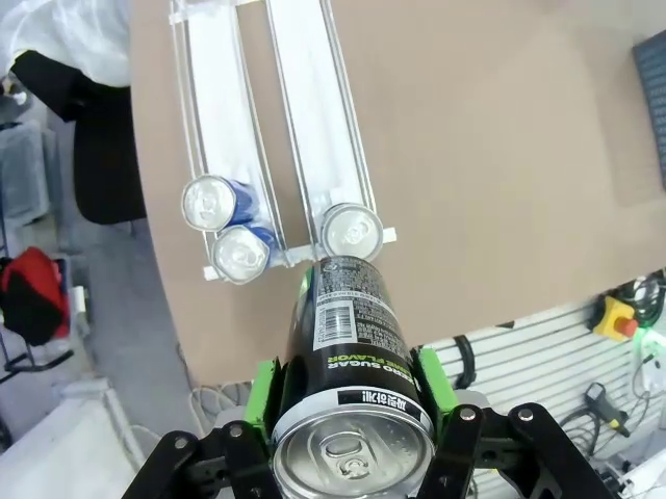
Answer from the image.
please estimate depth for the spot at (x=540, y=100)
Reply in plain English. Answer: The camera's distance to the spot at (x=540, y=100) comes out to 46.2 cm.
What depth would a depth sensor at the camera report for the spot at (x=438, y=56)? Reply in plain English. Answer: As far as I can tell, the spot at (x=438, y=56) is 45.0 cm from the camera.
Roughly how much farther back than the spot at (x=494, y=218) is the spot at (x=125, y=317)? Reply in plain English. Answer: The depth offset of the spot at (x=125, y=317) relative to the spot at (x=494, y=218) is 89.6 cm.
